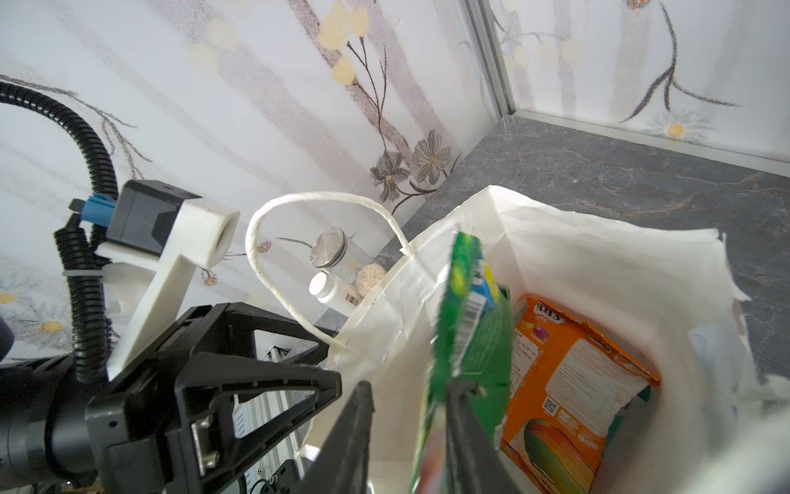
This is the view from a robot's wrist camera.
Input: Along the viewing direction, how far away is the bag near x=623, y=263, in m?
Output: about 0.165 m
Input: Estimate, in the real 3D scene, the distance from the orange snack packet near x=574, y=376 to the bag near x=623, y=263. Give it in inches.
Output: about 5.7 in
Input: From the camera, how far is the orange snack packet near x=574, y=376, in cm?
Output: about 26.0 cm
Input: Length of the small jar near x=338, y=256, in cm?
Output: about 8.8 cm
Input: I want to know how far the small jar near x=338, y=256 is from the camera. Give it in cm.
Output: about 43.8 cm
